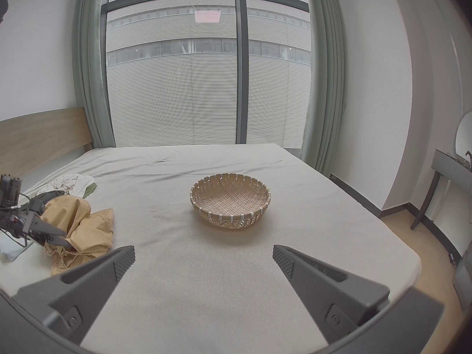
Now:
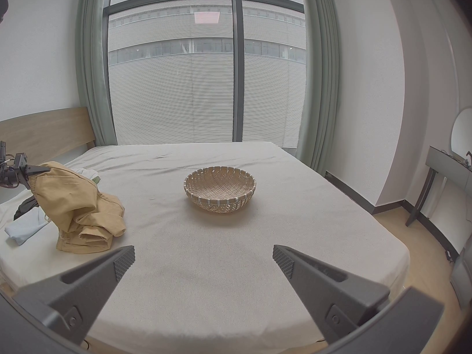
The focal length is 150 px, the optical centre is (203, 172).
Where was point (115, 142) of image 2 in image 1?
[113, 144]
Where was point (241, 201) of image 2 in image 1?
[256, 216]
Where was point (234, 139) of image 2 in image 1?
[237, 141]
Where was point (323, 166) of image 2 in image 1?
[328, 168]
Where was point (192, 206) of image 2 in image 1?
[200, 221]
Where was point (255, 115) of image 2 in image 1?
[256, 116]
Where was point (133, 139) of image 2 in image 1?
[132, 141]
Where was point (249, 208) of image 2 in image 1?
[263, 222]
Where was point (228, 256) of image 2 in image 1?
[245, 281]
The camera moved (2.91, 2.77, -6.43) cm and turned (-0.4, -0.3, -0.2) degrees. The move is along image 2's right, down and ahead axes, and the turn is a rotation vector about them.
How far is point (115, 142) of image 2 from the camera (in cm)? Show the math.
Same point in image 1: (113, 144)
Lens distortion: too large to triangulate
Estimated depth ≈ 152.0 cm
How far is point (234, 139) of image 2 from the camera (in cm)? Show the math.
Same point in image 1: (237, 141)
Lens distortion: small
Without the rotation = (237, 141) rotated by (0.4, 0.3, 0.2) degrees = (238, 140)
Parallax in x = 238 − 234 = 4 px, too small to triangulate
Estimated depth ≈ 153.2 cm
